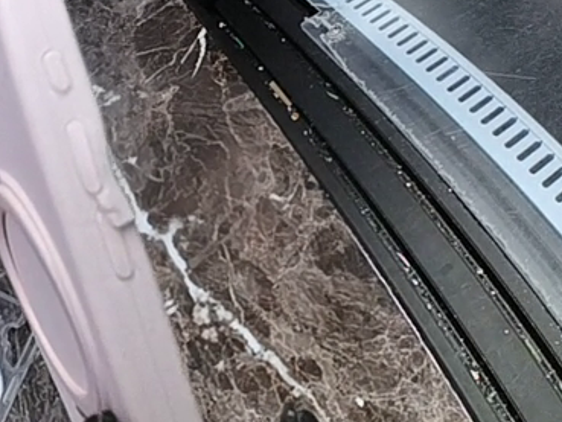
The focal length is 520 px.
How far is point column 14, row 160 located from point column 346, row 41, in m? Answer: 0.312 m or so.
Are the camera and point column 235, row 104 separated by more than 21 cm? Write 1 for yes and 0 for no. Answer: 1
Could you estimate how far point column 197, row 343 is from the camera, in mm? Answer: 286 mm from the camera.
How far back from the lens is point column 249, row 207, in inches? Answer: Maybe 12.6 in.
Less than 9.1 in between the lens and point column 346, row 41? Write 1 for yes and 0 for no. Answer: 0
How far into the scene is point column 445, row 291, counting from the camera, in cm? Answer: The depth is 25.9 cm.
